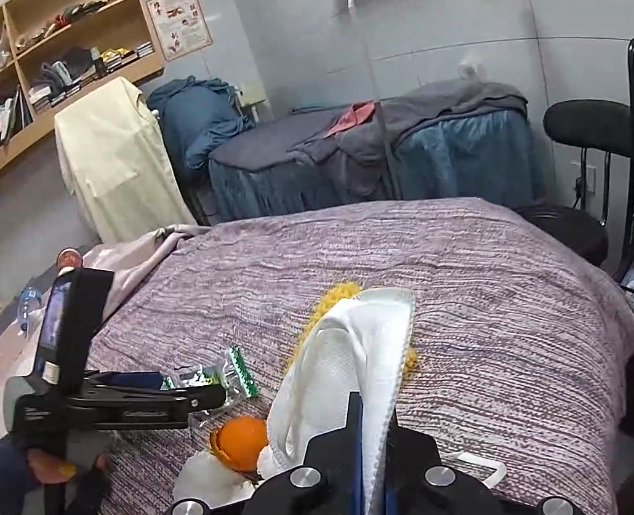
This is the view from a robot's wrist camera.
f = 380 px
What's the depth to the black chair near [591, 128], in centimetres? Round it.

70 cm

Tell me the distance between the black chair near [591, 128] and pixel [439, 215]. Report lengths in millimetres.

675 mm

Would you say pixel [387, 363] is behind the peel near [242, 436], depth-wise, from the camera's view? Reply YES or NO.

NO

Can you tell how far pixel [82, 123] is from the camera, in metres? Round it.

1.38 m

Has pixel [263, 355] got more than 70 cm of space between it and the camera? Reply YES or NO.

NO

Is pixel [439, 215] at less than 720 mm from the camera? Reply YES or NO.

YES

